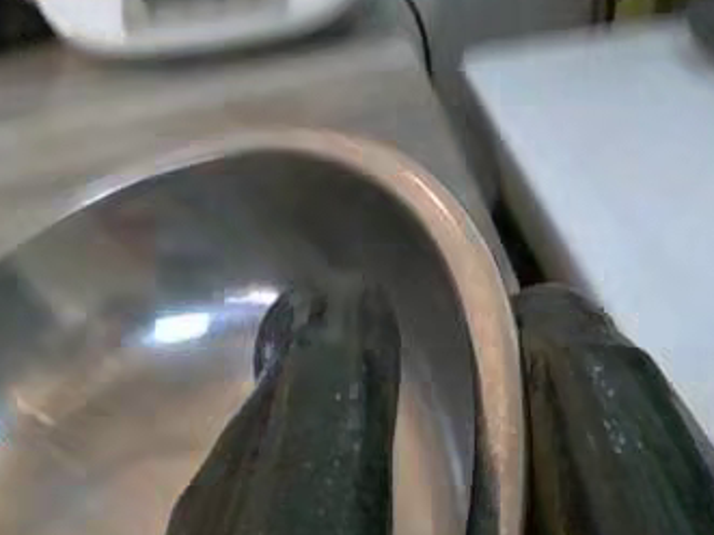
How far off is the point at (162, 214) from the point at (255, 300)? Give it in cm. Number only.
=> 2.6
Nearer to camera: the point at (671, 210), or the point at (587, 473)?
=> point at (587, 473)
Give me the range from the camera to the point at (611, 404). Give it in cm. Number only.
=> 7.1
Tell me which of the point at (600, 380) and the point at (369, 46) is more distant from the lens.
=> point at (369, 46)
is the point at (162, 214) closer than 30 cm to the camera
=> Yes.
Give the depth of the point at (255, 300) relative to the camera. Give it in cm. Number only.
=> 18.0
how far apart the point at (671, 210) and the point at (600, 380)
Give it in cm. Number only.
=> 26.6
